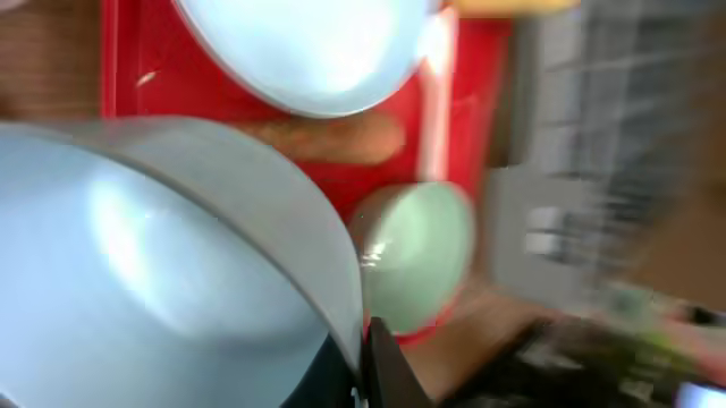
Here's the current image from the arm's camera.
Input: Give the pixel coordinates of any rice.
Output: Not in frame
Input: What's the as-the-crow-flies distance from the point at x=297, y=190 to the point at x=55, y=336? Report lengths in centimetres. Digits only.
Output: 8.1
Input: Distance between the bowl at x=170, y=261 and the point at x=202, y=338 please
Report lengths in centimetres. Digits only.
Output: 2.9
